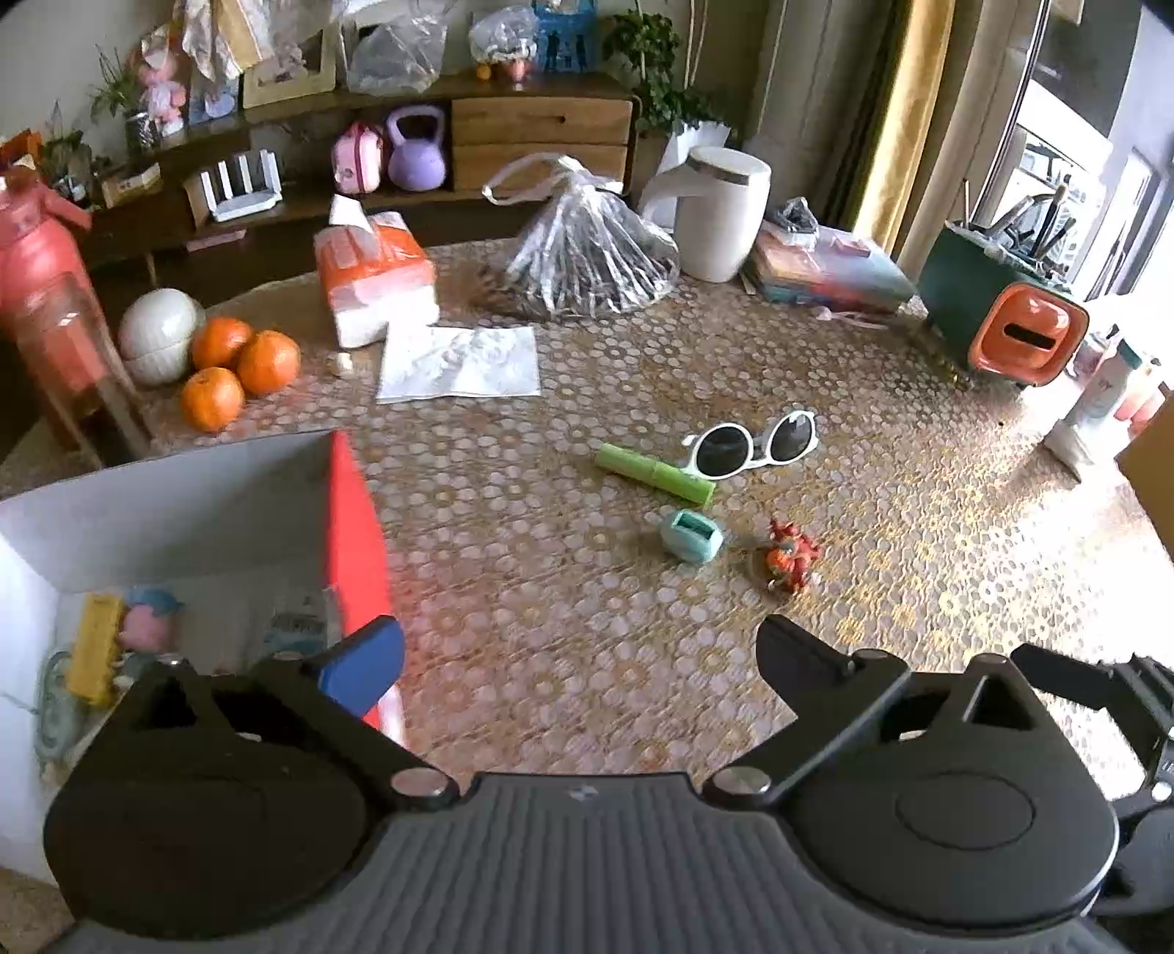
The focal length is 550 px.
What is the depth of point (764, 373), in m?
0.462
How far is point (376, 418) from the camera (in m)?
0.394
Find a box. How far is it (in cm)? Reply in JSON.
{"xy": [246, 528], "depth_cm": 27.1}
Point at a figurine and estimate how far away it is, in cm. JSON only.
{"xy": [792, 551], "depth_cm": 33.1}
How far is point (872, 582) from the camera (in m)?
0.336
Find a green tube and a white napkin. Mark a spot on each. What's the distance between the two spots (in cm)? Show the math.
Green tube: at (633, 465), depth ≈ 36.5 cm
White napkin: at (425, 362), depth ≈ 42.9 cm
Gap in the image plane ≈ 18.3 cm
Depth gap = 42.9 − 36.5 = 6.4 cm
Straight-line distance = √(gap in the image plane² + depth gap²) = √(18.3² + 6.4²) = 19.4 cm
